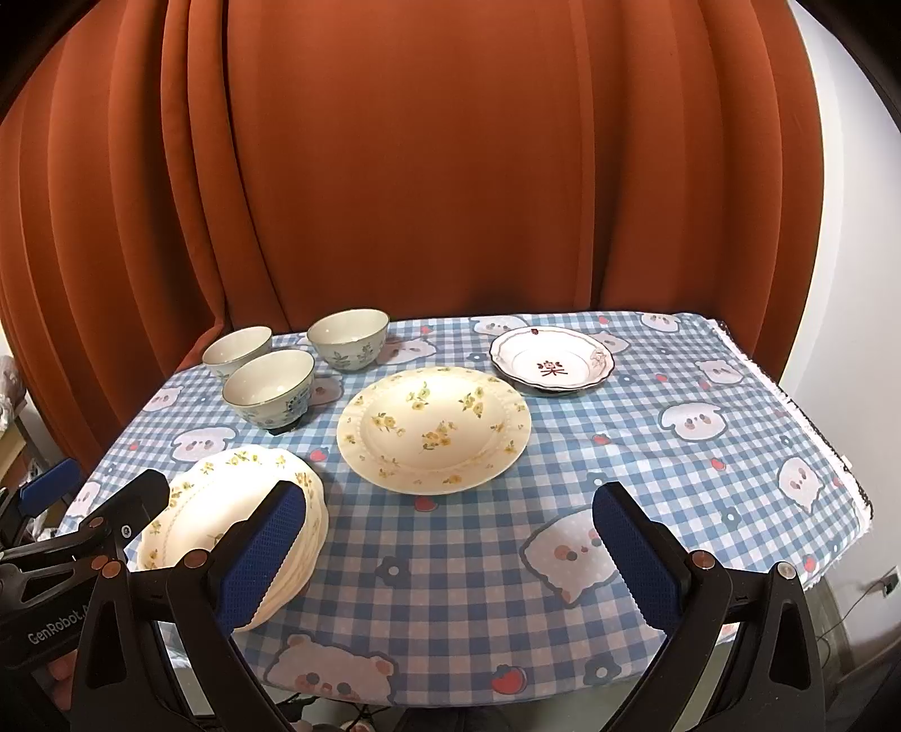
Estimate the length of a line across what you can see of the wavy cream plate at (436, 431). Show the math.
Actual size ≈ 20.1 cm
Edge pixels: (338, 441), (530, 420)
Size in pixels = √((530 - 338)² + (441 - 420)²) = 193 px
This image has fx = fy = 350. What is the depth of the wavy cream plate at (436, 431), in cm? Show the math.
Depth = focal length × actual size / size in pixels = 350 × 20.1 / 193 = 36.5 cm
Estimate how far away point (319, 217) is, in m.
0.524
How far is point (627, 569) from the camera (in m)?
0.077
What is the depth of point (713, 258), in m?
0.551
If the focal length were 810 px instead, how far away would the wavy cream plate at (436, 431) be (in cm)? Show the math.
Depth = focal length × actual size / size in pixels = 810 × 20.1 / 193 = 84.4 cm
